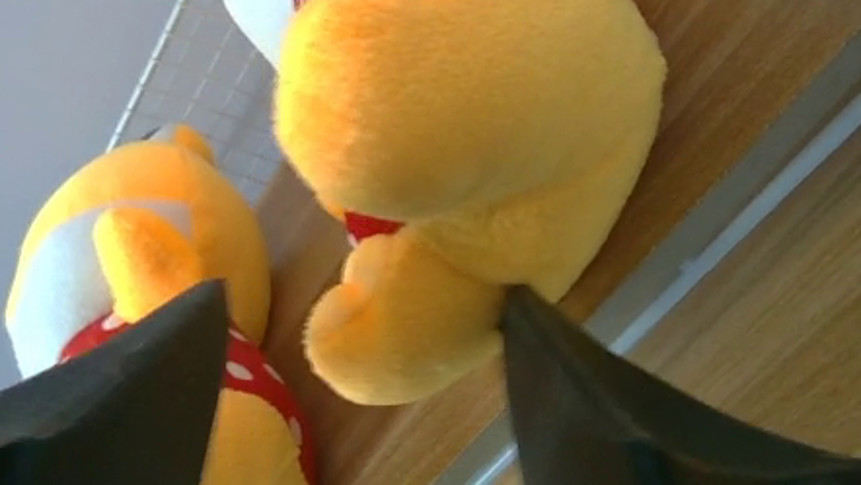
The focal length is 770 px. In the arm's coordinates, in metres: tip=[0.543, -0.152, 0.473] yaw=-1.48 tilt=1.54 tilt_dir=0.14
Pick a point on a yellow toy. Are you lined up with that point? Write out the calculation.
Yellow toy: at (466, 100)
Going straight down, the gripper lands at: (362, 299)
Offset right in the picture ≈ 0.061 m
Offset up in the picture ≈ -0.008 m, ignoring height (the point only appears above the landing spot because of the viewpoint)
Picture right, in the arm's axes = (cos(yaw), sin(yaw)) = (cos(-1.48), sin(-1.48)) = (0.091, -0.996)
Picture up, in the arm's axes = (-sin(yaw), cos(yaw)) = (0.996, 0.091)
Move = offset right × picture right + offset up × picture up = 0.061 × (0.091, -0.996) + (-0.008) × (0.996, 0.091) = (-0.002, -0.061) m
Target = tip + move = (0.543, -0.152) + (-0.002, -0.061) = (0.541, -0.213) m
Distance to move = √((-0.002)² + (-0.061)²) = 0.061 m
Lined up (within 0.02 m)? 0.061 ≥ 0.02, so no
